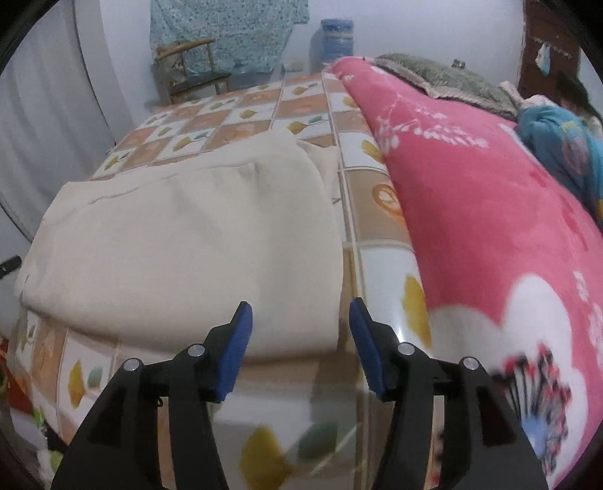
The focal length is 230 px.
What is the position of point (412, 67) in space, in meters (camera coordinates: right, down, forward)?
(0.280, -0.447, 0.389)

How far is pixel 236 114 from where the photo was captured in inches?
15.40

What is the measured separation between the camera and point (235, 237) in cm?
16.0

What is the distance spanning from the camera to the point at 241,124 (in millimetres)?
352

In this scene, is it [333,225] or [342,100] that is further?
[342,100]

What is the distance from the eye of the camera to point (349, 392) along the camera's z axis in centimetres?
10.5

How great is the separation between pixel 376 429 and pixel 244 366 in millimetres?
88

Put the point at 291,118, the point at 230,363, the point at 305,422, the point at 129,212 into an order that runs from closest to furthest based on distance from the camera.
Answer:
1. the point at 230,363
2. the point at 305,422
3. the point at 129,212
4. the point at 291,118

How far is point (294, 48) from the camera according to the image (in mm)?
1361

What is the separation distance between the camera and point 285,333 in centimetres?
11.7

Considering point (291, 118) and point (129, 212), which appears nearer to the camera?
point (129, 212)

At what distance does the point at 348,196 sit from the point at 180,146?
0.308 metres

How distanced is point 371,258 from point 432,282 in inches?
1.94

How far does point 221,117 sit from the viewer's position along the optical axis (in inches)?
15.42

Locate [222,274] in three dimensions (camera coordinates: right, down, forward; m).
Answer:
(-0.049, 0.017, 0.142)

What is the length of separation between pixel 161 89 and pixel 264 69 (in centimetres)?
91.7

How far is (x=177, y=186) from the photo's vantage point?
0.183 metres
